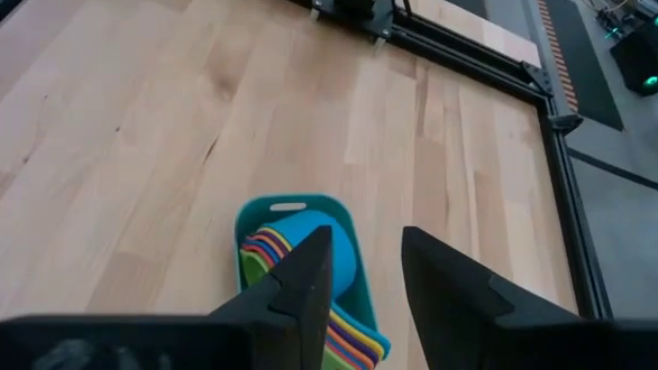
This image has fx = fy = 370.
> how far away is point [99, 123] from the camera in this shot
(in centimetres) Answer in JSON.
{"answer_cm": 35.2}
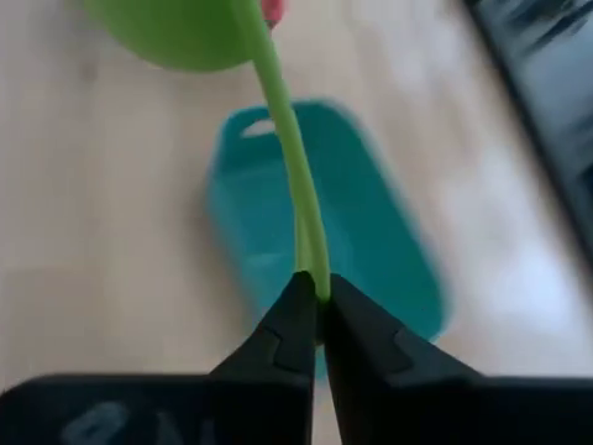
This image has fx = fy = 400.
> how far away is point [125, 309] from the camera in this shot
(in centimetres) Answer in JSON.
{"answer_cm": 20.3}
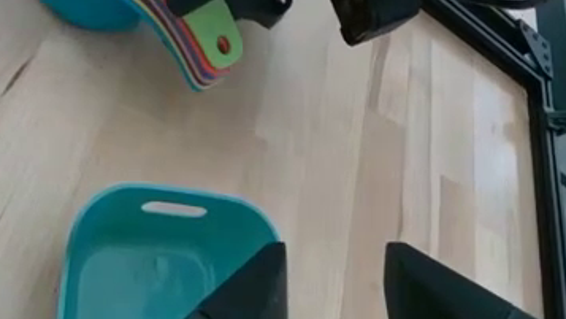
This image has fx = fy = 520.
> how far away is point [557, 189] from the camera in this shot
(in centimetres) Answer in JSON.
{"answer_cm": 54.4}
